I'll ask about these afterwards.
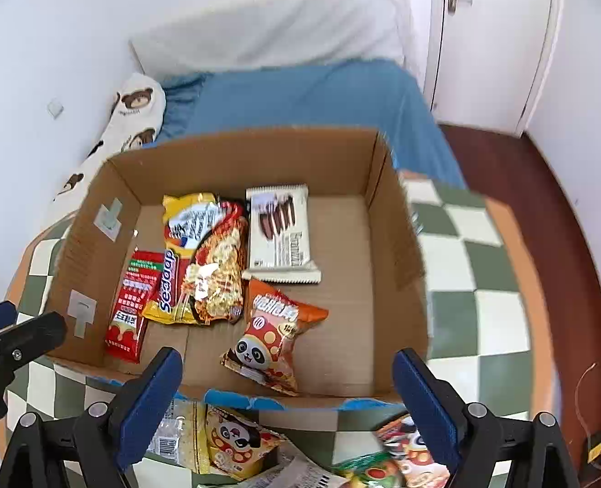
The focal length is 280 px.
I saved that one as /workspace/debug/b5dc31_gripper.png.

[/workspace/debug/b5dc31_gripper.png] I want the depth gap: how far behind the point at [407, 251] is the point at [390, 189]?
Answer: 3.8 cm.
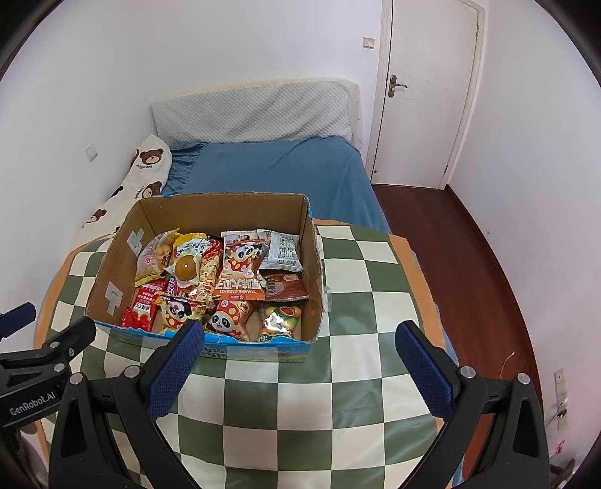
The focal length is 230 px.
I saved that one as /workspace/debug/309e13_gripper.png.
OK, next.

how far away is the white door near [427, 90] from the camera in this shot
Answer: 119.1 cm.
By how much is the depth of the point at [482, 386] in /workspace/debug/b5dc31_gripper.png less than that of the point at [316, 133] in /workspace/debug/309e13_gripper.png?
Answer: 123.8 cm.
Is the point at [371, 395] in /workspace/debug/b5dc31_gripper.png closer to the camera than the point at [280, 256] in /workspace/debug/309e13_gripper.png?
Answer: Yep.
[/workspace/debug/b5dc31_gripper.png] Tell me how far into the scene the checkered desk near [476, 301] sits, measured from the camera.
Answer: 27.0 cm.
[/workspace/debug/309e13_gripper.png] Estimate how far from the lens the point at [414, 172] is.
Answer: 179.0 cm.
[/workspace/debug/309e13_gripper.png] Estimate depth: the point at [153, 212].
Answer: 38.3 cm.
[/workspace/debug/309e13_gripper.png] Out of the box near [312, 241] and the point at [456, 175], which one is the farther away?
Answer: The point at [456, 175].
